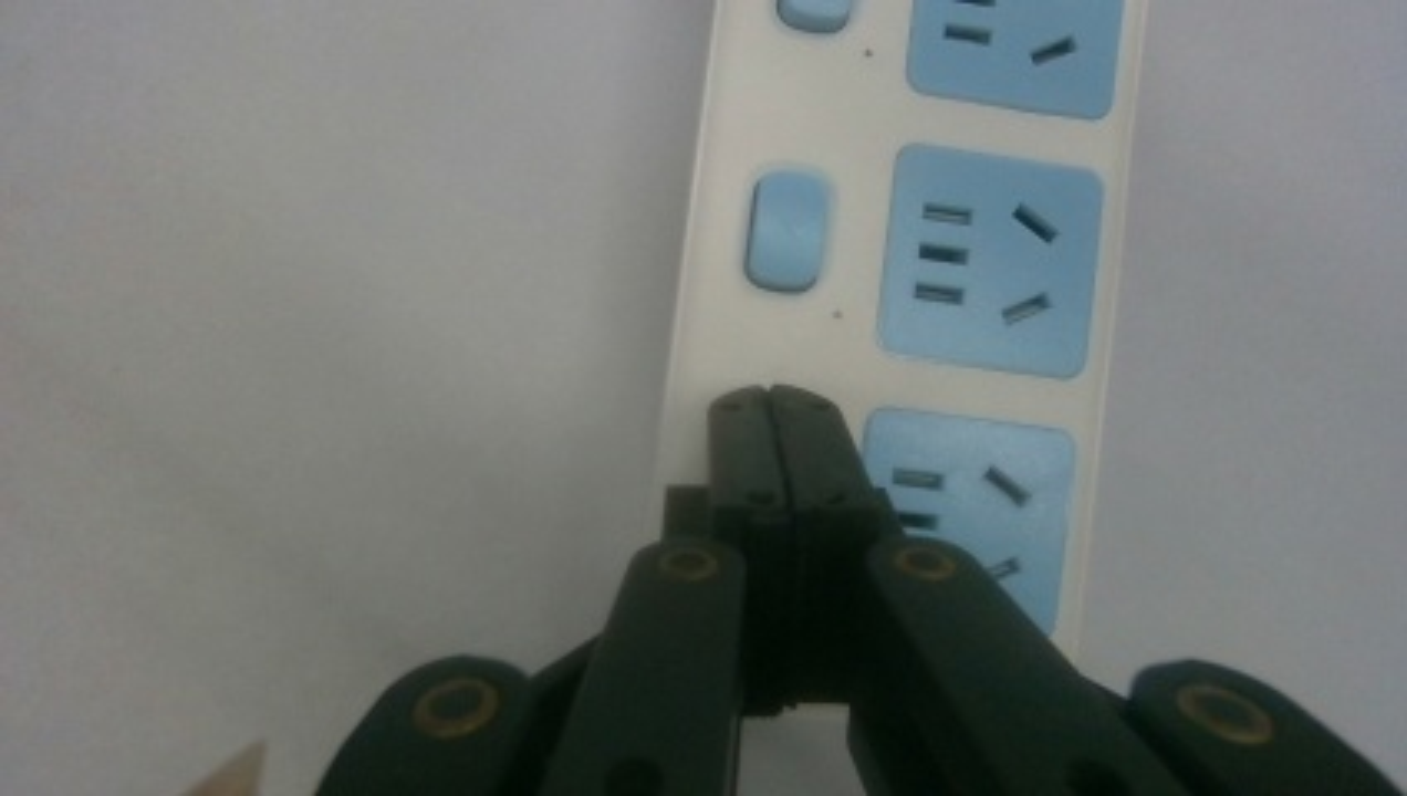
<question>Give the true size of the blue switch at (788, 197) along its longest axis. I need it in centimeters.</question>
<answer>It's 1.9 centimetres long.</answer>
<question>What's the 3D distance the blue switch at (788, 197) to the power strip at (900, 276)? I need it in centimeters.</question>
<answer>Roughly 2.2 centimetres in a straight line.</answer>
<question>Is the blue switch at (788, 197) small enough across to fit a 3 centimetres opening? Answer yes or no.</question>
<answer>Yes.</answer>
